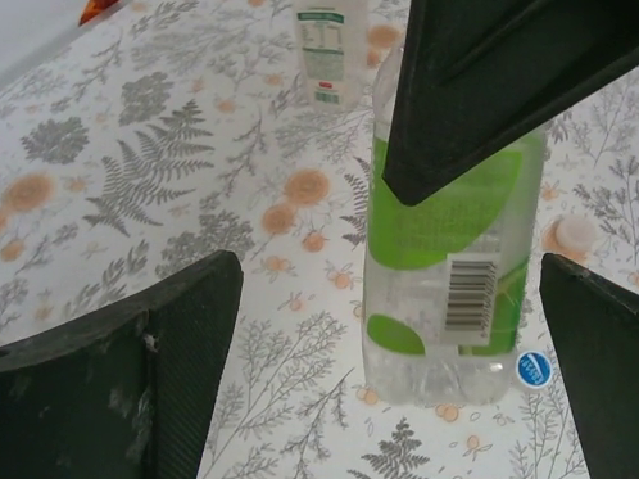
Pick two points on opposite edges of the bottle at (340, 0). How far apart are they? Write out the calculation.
Physical size ~ 6.3 cm
Opposite edges: (293, 0), (367, 0)
Size in the image = 367 - 293 = 74 px
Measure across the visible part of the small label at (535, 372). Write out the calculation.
Physical size ~ 2.6 cm
Opposite edges: (535, 352), (535, 388)
Size in the image = 388 - 352 = 36 px
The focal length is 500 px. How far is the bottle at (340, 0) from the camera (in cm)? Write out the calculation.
Distance from the camera = focal length * physical size / size in the image = 500 * 6.3 / 74 = 42.6 cm
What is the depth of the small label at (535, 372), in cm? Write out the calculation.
Distance from the camera = focal length * physical size / size in the image = 500 * 2.6 / 36 = 36.1 cm
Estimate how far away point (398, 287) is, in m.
0.16
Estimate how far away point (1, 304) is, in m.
0.40
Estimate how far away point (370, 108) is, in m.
0.52
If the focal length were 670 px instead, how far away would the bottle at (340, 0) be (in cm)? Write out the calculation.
Distance from the camera = focal length * physical size / size in the image = 670 * 6.3 / 74 = 57.0 cm
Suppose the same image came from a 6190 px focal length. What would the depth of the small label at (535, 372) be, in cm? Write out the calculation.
Distance from the camera = focal length * physical size / size in the image = 6190 * 2.6 / 36 = 447.1 cm
